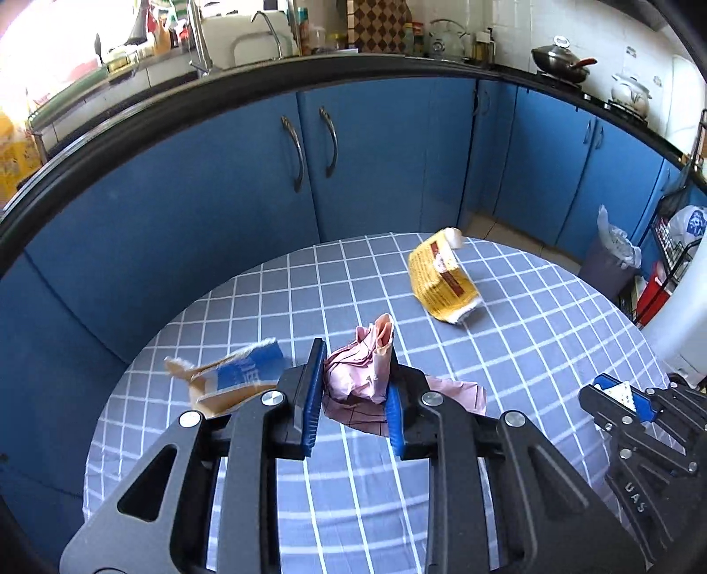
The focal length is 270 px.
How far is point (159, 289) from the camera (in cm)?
26.9
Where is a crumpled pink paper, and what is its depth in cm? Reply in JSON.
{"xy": [363, 371], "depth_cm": 9.6}
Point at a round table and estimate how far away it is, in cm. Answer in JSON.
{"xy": [552, 309], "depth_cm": 20.5}
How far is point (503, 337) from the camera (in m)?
0.193
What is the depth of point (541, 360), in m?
0.174
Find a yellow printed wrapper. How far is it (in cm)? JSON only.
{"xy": [442, 278], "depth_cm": 20.0}
